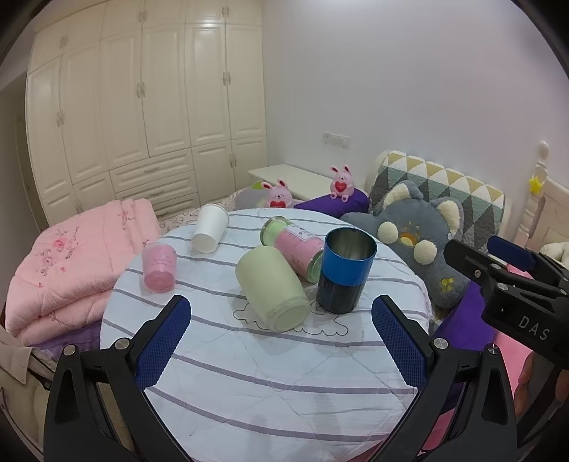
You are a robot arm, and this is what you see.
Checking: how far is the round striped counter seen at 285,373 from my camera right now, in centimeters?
21.3 cm
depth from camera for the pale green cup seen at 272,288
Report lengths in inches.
10.1 in
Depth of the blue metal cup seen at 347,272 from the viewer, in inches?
9.4 in
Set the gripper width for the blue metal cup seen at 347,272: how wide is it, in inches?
2.3 in
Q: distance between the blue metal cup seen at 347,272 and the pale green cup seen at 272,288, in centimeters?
9.0 cm
